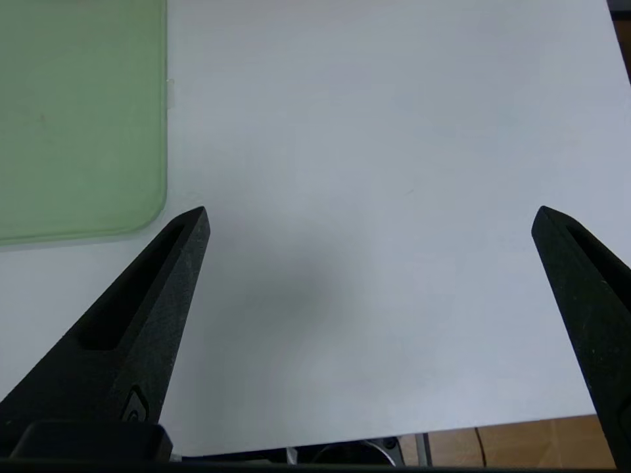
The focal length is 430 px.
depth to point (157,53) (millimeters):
377
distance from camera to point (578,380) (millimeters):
307
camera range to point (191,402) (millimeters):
313
